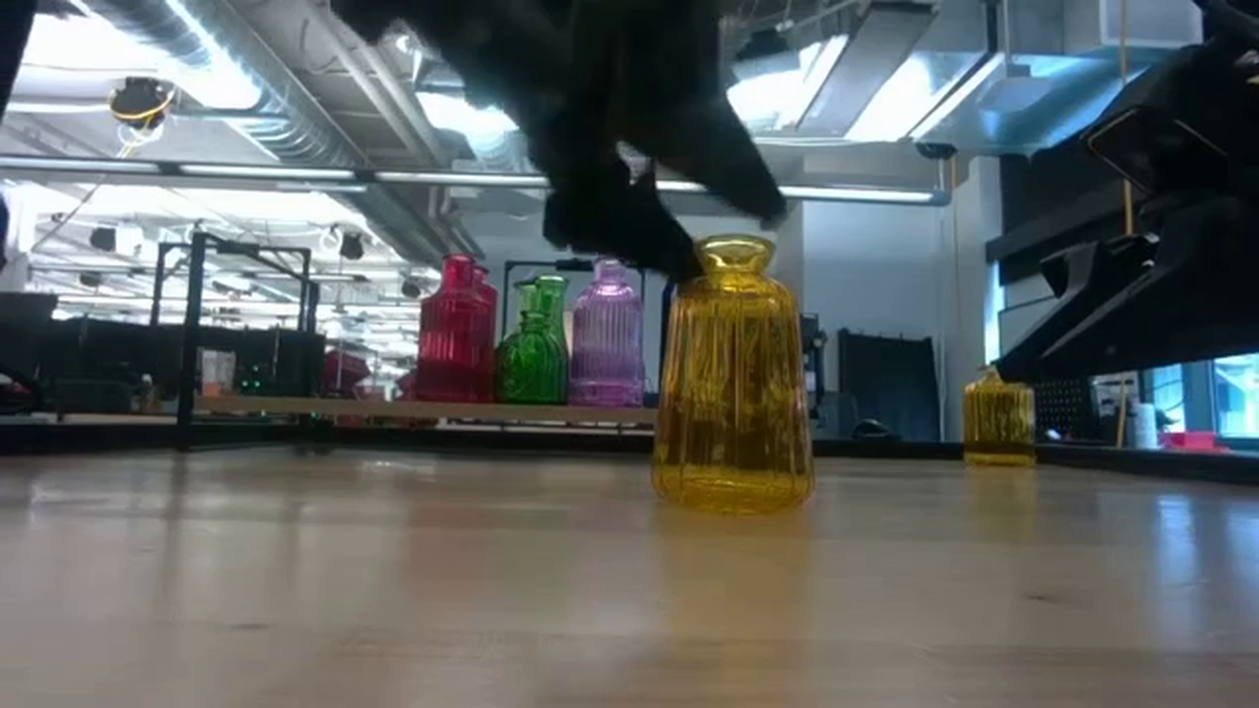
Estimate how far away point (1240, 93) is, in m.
0.23
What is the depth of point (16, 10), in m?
0.38
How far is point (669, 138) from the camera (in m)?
0.23
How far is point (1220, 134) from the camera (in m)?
0.25
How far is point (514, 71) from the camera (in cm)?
26.9
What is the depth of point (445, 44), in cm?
28.1
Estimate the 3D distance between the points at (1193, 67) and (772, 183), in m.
0.16
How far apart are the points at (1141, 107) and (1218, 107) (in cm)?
2.3
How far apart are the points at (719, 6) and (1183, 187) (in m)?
0.22
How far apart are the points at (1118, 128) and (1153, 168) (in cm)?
2.5
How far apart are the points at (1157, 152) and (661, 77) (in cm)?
21.4
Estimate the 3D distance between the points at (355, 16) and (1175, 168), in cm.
36.4
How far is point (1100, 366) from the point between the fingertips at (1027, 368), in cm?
2.8
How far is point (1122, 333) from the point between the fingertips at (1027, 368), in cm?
3.6
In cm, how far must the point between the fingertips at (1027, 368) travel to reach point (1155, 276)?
5.5
